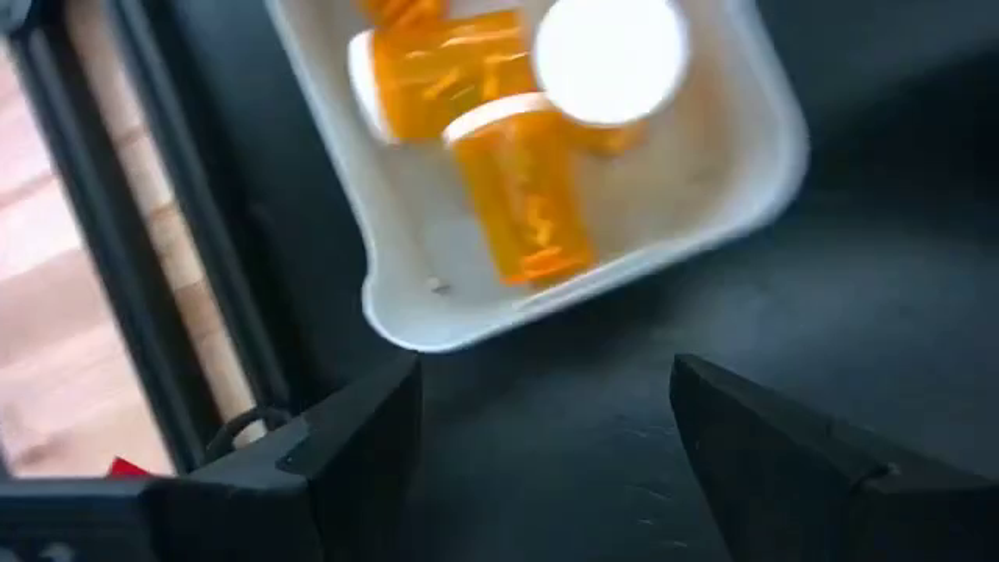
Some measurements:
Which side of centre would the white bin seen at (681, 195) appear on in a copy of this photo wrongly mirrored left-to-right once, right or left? Left.
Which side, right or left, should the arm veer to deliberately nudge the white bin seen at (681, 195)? Right.
